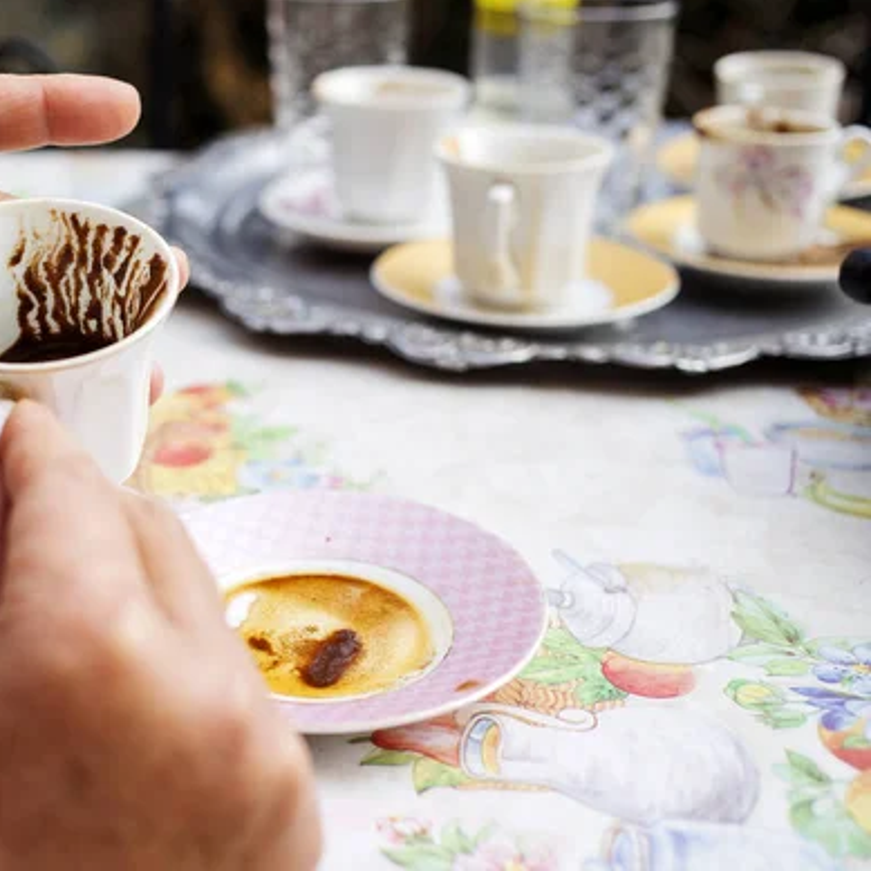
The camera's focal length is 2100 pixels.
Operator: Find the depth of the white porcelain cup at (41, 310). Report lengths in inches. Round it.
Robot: 22 in.
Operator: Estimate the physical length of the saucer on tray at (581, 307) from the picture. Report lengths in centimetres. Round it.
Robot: 11 cm.
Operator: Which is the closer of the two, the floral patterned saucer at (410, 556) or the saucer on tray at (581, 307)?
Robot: The floral patterned saucer.
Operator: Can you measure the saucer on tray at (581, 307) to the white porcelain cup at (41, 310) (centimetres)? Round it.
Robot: 24 cm.
